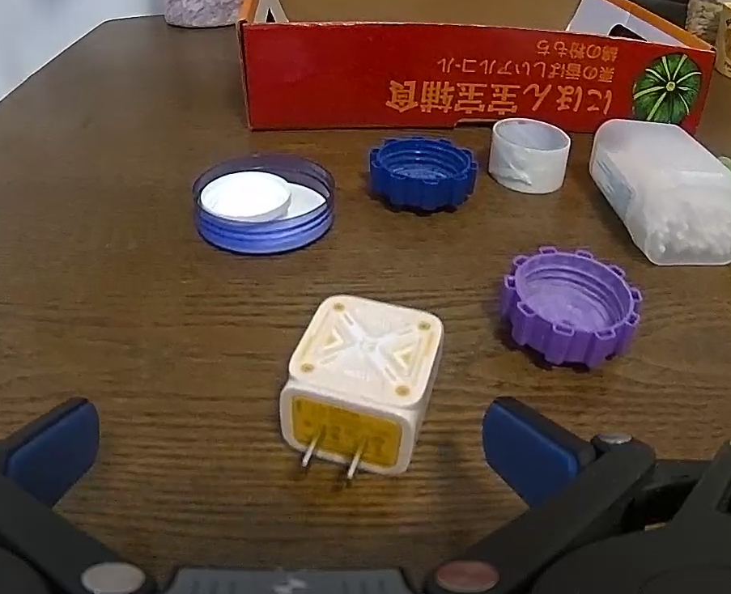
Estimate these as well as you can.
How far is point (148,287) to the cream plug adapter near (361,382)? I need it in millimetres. approx 125 millimetres
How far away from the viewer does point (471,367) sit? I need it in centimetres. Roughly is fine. Roughly 22 centimetres.
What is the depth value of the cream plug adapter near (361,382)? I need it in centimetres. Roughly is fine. Around 17 centimetres.
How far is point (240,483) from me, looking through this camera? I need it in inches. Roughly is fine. 7 inches.
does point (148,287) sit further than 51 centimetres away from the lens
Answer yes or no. No.
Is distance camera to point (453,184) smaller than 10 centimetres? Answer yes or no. No.
